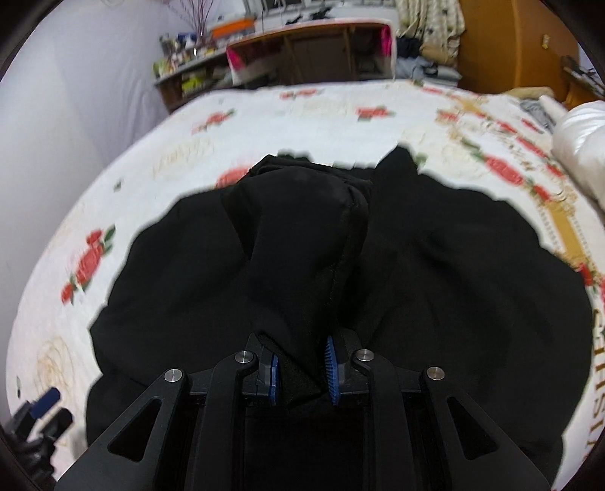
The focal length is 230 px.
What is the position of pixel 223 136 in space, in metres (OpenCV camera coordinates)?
(-0.206, -0.310, 0.539)

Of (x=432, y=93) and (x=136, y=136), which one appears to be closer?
(x=432, y=93)

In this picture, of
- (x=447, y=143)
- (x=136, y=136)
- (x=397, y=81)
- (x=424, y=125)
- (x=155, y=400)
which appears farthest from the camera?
(x=136, y=136)

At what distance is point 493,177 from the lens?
295 millimetres

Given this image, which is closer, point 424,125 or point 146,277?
point 146,277

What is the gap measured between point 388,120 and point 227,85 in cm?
128.7

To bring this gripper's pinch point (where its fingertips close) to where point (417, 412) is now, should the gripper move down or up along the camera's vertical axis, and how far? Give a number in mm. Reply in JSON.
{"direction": "down", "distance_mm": 17}

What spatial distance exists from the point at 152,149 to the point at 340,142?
1.889ft

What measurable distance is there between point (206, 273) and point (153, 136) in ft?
2.411

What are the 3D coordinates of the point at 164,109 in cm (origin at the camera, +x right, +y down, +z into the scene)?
(-103.2, -108.9, 127.7)

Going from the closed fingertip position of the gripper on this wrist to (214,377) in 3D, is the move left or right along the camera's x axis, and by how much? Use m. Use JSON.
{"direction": "left", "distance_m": 0.029}

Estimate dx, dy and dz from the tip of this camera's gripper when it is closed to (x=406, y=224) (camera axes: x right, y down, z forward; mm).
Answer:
(98, -63, 74)

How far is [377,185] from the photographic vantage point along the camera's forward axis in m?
0.240

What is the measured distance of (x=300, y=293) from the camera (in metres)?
0.092

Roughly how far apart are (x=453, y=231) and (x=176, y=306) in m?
0.265

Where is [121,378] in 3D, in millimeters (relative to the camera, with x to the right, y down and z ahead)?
(-163, 114, 140)

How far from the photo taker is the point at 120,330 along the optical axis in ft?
0.554

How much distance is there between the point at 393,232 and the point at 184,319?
0.203 metres

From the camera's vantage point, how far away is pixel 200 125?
66.2 cm

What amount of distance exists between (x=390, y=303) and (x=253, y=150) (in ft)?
1.395

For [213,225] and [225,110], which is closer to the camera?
[213,225]

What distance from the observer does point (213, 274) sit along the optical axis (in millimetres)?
206

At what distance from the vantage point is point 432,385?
0.190 feet

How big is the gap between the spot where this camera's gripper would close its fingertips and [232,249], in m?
0.124

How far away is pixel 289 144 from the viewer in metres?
0.438

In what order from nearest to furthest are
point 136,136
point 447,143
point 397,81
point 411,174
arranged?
point 411,174
point 447,143
point 397,81
point 136,136

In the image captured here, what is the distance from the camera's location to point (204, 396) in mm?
62
